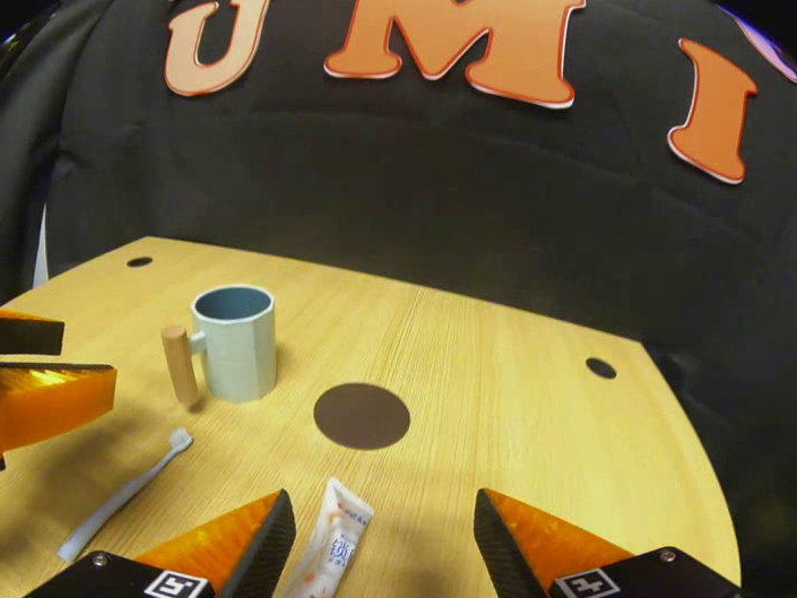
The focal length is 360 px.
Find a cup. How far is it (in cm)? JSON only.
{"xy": [233, 340], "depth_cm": 27.5}
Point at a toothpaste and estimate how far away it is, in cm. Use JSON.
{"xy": [318, 571], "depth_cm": 17.3}
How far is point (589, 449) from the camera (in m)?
0.308
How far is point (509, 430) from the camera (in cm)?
32.5
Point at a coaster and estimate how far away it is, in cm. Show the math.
Pixel: (362, 416)
Opposite edges: (314, 417), (409, 417)
Apparent span = 409 - 314 = 95 px
Actual span ≈ 8.7 cm
Depth = focal length · actual span / apparent span = 360 · 8.7 / 95 = 33.0 cm
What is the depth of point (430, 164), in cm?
46.2
